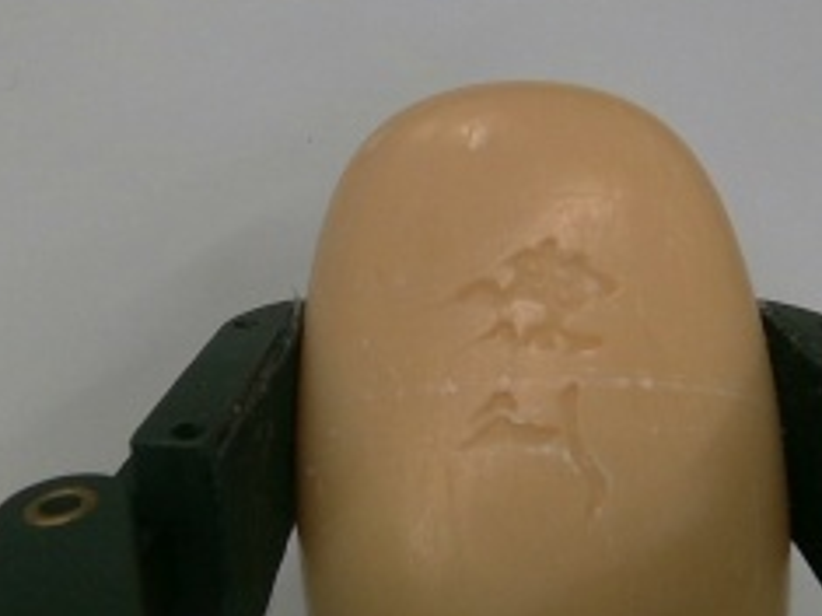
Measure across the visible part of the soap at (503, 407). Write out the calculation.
Real size ≈ 5.2 cm
Opposite edges: (302, 407), (774, 407)
Apparent size = 774 − 302 = 472 px
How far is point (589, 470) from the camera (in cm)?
7.3
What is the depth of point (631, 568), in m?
0.071
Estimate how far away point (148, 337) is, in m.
0.163
